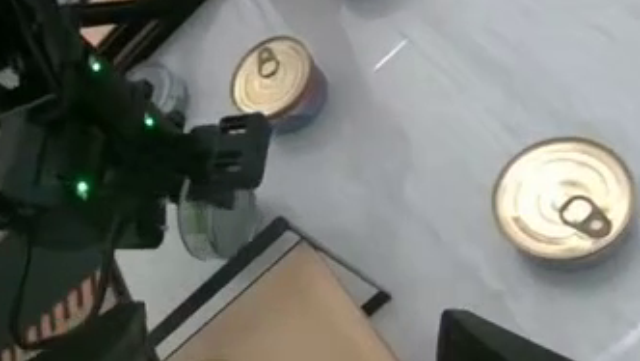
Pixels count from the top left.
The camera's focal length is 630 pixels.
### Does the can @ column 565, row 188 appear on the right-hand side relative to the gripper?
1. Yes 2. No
1.

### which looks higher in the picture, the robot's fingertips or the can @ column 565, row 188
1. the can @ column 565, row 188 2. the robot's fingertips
1.

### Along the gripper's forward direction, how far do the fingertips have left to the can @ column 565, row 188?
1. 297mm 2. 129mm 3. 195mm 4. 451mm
1.

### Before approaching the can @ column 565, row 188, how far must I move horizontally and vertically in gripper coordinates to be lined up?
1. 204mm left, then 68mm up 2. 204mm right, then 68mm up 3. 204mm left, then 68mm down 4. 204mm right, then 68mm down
4.

